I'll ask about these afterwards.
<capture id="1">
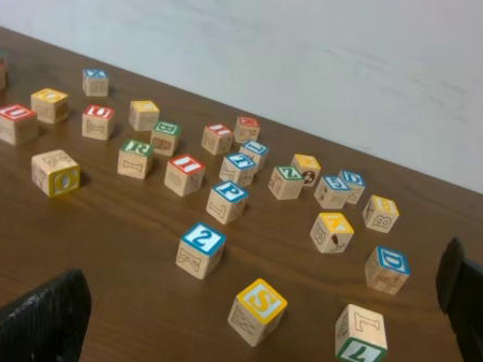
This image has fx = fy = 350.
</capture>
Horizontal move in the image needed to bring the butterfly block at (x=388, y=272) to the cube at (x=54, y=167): left.
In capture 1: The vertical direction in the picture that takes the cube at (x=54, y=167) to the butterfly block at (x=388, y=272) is down.
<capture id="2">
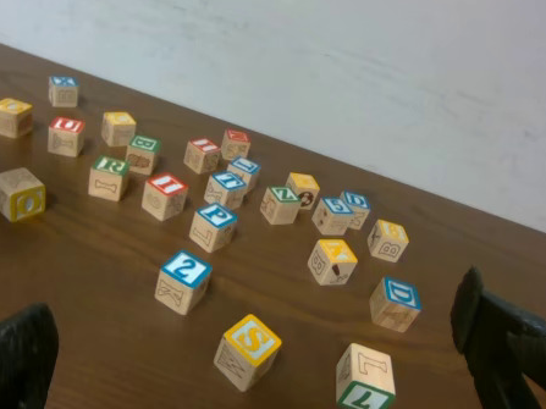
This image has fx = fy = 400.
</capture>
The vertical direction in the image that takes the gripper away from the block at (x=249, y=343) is up.
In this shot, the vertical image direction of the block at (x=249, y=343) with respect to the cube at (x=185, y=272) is down.
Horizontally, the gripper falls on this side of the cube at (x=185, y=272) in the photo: right
